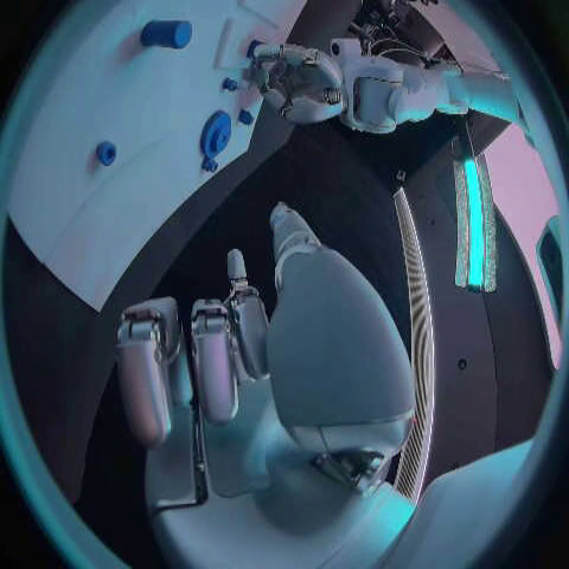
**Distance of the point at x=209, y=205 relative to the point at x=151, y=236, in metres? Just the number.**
0.184

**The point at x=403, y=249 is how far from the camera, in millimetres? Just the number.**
1599

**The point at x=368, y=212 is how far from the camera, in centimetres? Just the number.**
146.0

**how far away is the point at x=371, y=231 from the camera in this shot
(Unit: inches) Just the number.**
53.5

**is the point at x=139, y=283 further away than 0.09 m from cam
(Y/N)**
Y

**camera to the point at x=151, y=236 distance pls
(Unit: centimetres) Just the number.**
18.1

